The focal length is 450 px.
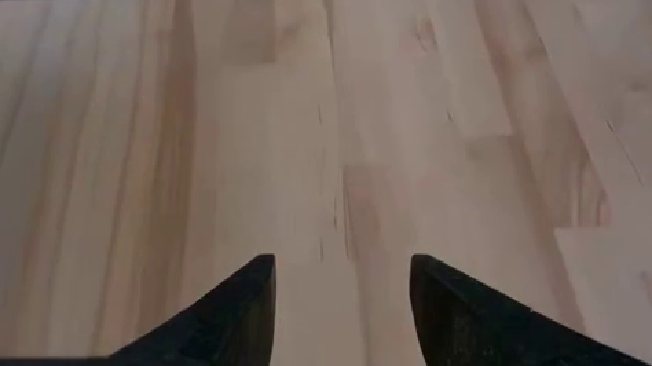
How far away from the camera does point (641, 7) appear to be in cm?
42.2

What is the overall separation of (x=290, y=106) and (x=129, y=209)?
143mm

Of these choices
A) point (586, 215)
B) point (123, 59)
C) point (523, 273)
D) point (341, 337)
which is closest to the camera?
point (341, 337)

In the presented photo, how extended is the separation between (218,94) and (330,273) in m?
0.172

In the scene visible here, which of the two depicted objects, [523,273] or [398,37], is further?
[398,37]

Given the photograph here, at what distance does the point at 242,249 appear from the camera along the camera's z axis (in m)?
0.293

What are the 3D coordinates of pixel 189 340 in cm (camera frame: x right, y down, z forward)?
(-2.0, 2.3, 6.3)

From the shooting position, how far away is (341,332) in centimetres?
26.9

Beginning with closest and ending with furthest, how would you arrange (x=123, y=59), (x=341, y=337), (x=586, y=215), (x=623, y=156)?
(x=341, y=337) < (x=586, y=215) < (x=623, y=156) < (x=123, y=59)

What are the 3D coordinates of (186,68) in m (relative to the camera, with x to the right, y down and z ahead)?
(-0.117, -0.095, 0.370)

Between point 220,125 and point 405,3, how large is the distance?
0.683 feet

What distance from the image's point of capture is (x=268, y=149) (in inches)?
13.11

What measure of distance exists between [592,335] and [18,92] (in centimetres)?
45.2

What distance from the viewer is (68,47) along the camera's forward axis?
0.378 metres

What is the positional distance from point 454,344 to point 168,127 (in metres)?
0.305

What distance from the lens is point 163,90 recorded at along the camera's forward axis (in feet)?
1.174

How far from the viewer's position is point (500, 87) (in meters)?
0.370

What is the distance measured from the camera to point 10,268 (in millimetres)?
280

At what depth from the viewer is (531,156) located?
13.29 inches

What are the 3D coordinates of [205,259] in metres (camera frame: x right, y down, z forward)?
(-0.079, 0.050, 0.288)

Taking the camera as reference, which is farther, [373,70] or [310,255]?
[373,70]

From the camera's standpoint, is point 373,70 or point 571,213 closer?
point 571,213

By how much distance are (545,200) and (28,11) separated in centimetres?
46.5
